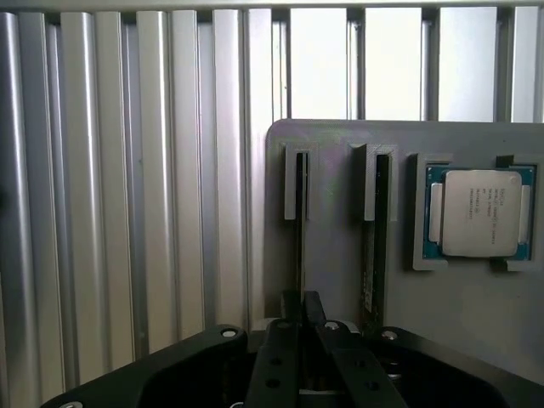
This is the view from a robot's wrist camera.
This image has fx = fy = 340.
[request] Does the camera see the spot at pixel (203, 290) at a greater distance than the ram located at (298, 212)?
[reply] Yes
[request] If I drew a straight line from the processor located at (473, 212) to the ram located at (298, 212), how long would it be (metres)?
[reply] 0.084 meters
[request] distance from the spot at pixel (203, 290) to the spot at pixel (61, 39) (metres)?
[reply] 0.157 meters
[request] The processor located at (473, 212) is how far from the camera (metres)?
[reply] 0.159 meters
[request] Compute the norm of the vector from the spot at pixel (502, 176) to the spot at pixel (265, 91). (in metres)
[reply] 0.124 meters
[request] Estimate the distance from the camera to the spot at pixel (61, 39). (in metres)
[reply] 0.180 meters
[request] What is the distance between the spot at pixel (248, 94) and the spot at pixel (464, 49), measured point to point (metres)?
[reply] 0.118 meters
